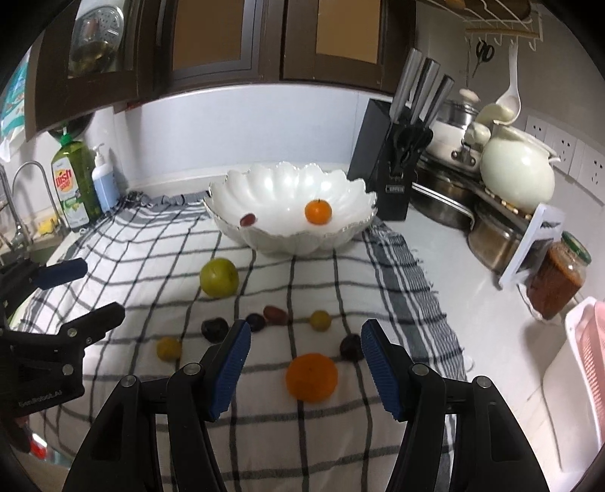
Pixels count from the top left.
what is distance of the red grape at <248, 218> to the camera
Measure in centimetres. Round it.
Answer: 38cm
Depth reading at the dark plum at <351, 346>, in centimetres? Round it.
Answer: 21cm
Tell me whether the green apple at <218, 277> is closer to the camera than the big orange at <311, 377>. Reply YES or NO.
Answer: NO
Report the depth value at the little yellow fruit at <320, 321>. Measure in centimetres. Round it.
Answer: 24cm
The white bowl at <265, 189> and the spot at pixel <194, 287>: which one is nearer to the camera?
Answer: the spot at pixel <194, 287>
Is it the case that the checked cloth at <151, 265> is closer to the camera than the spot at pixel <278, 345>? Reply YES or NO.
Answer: NO
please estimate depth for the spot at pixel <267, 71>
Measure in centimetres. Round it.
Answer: 42cm
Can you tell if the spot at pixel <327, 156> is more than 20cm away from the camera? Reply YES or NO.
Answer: YES
